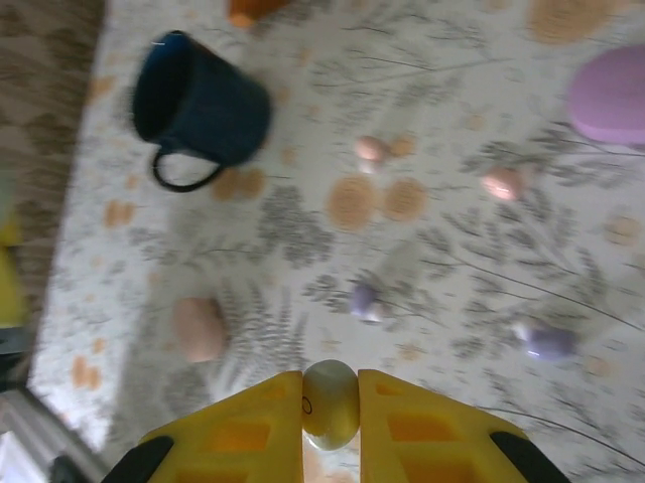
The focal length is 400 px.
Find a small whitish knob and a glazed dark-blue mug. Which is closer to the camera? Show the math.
Small whitish knob: pixel (507, 183), depth: about 21.2 cm
Glazed dark-blue mug: pixel (198, 108), depth: about 28.4 cm
Compare the depths: 21.2 < 28.4
Closer: small whitish knob
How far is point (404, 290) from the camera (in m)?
0.253
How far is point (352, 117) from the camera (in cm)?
29.6
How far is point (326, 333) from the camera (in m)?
0.283
